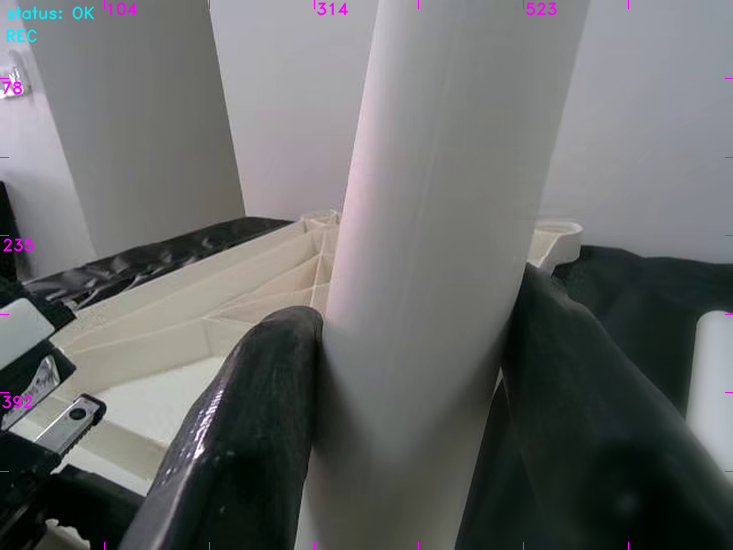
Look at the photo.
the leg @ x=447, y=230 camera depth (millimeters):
71
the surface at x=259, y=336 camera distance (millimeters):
73
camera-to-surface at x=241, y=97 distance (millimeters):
819
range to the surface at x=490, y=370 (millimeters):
79
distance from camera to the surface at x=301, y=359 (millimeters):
74
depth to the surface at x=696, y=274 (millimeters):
467
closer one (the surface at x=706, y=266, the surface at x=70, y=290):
surface at x=706, y=266
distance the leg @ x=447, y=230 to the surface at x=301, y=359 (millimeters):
31
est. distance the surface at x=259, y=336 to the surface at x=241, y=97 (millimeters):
834
